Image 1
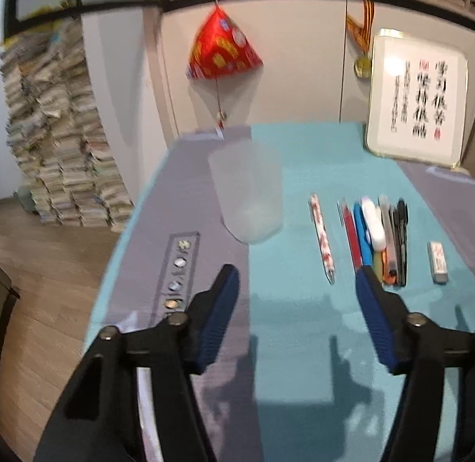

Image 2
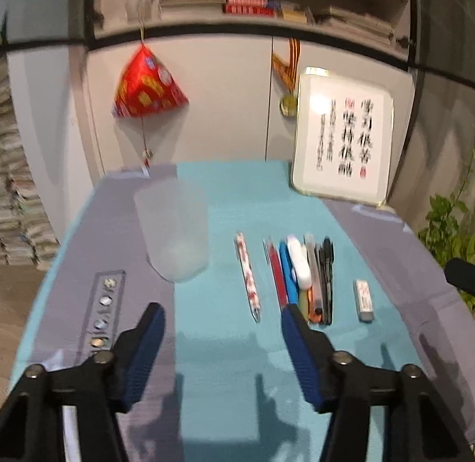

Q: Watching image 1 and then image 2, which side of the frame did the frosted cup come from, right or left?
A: right
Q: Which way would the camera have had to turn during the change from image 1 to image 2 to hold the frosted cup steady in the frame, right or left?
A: left
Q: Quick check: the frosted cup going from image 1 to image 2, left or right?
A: left
